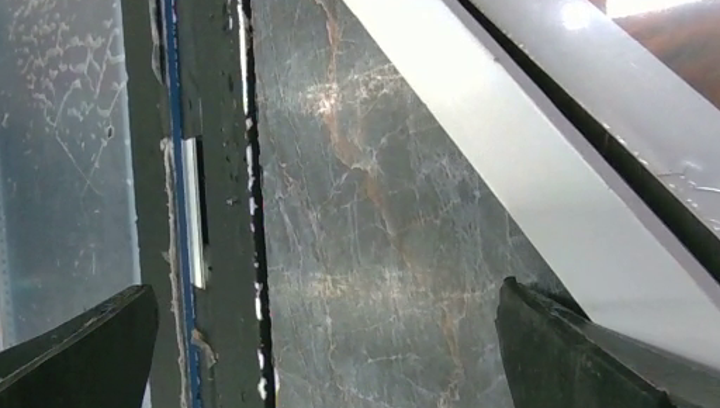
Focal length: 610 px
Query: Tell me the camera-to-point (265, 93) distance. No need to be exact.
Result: Approximately 9 inches.
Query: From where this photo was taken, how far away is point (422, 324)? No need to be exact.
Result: It's roughly 7 inches from the lens.
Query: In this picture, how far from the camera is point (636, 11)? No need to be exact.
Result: It's roughly 5 inches from the lens.
